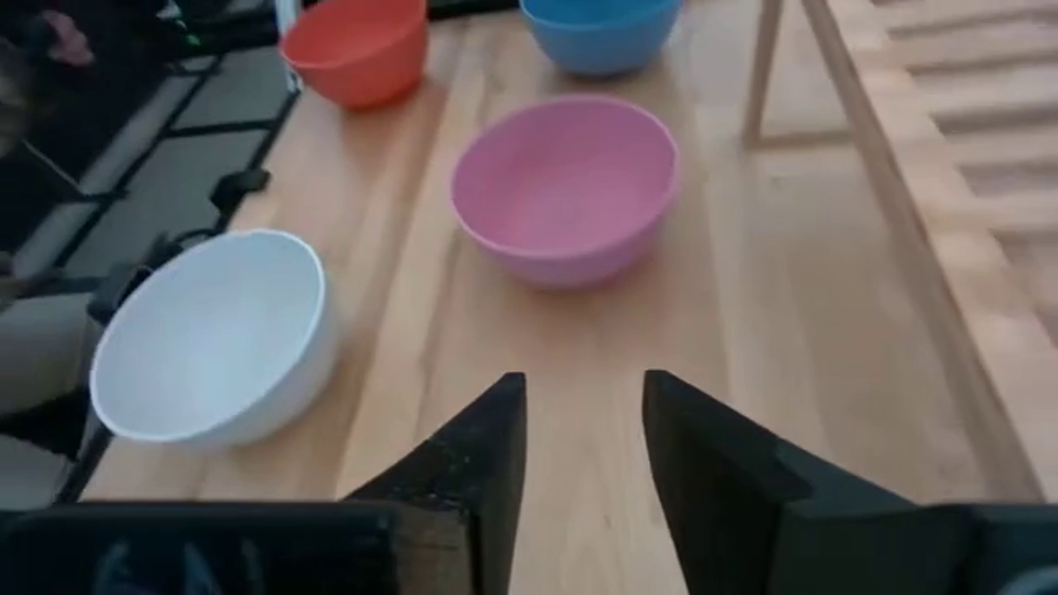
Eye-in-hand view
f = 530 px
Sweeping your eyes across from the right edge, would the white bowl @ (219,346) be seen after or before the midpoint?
after
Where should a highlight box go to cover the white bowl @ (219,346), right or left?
left
